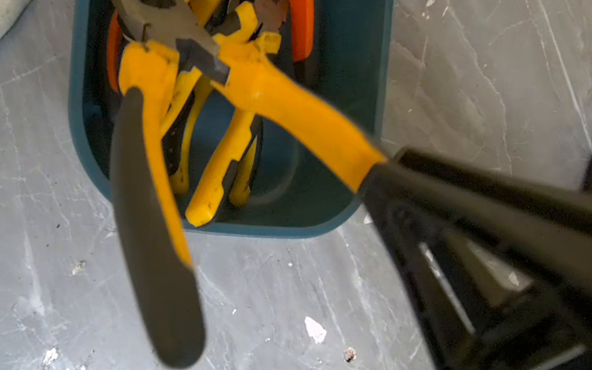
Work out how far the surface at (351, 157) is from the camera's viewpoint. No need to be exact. 5 in
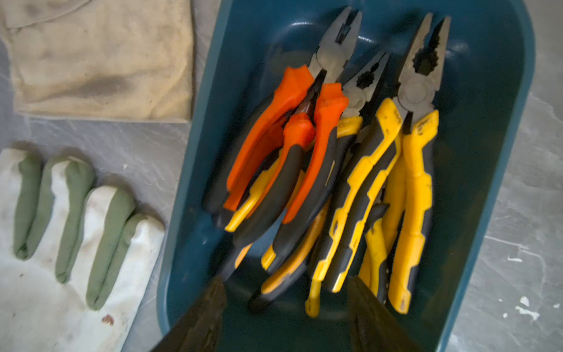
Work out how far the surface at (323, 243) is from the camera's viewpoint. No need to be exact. 6 in
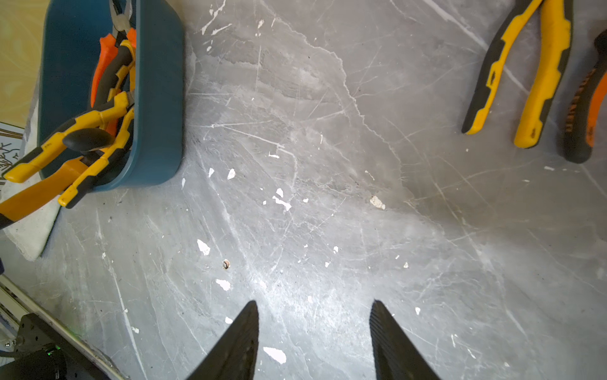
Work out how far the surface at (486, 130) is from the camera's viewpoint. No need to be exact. 7 in
